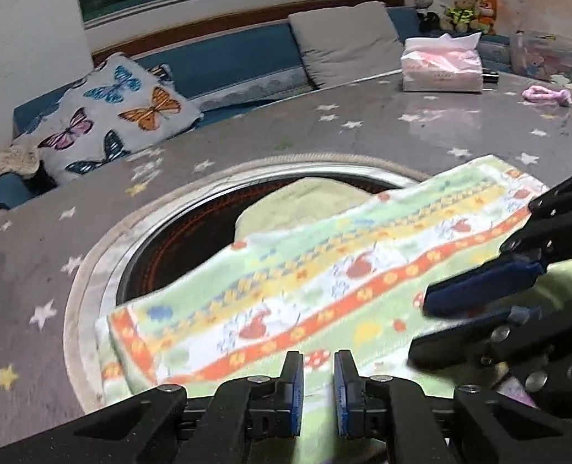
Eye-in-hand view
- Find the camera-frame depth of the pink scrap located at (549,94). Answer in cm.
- 47.4 cm
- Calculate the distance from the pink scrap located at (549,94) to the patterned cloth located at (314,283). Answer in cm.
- 49.7 cm
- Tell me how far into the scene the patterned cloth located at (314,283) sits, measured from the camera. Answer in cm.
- 21.7 cm
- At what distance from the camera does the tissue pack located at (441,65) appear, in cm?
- 53.8 cm
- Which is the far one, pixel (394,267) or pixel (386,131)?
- pixel (386,131)
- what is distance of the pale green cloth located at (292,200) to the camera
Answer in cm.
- 31.8 cm
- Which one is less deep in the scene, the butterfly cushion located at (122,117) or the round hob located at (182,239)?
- the round hob
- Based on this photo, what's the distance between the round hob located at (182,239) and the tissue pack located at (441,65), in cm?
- 45.5 cm
